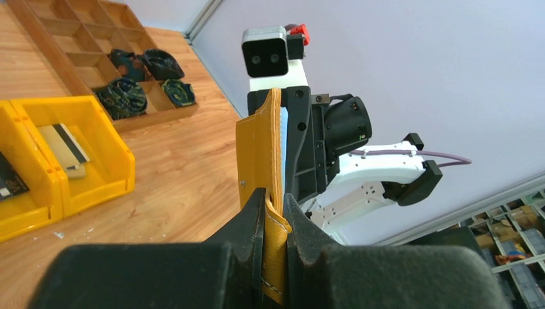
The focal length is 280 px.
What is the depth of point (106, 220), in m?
0.475
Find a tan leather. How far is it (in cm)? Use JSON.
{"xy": [258, 128], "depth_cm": 15.6}
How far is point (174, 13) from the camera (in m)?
0.901
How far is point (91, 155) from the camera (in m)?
0.508
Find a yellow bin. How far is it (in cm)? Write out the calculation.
Position in the image: (110, 168)
Opposite edges: (57, 98), (105, 200)
Size in pixels = √((105 - 57)² + (200 - 98)²) = 113 px
Physical size ≈ 18.4 cm
Depth = focal length · physical size / size in pixels = 280 · 18.4 / 113 = 45.6 cm
